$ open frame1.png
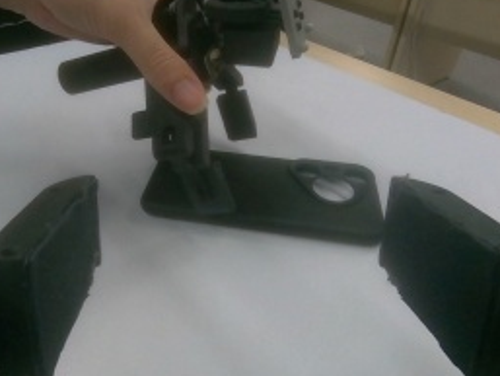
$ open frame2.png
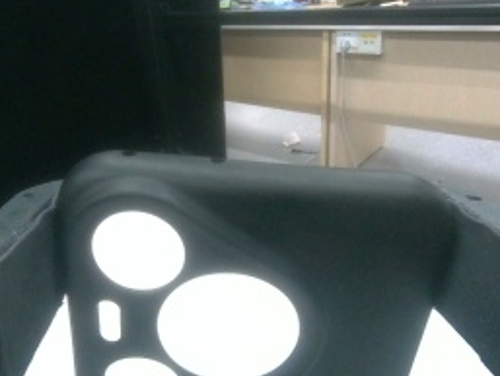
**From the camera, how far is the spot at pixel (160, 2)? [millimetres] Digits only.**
1396

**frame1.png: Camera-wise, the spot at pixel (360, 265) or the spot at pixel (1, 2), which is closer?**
spot at pixel (1, 2)

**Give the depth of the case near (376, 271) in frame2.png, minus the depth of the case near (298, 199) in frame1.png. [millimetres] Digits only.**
-207

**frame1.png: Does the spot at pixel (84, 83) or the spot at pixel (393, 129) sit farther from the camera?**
spot at pixel (393, 129)

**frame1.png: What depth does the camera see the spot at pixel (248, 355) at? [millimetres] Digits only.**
213

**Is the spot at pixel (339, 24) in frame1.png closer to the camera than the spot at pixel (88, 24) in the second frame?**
no

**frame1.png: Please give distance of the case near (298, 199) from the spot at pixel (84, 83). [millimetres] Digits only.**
174

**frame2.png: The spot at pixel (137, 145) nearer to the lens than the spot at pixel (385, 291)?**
no

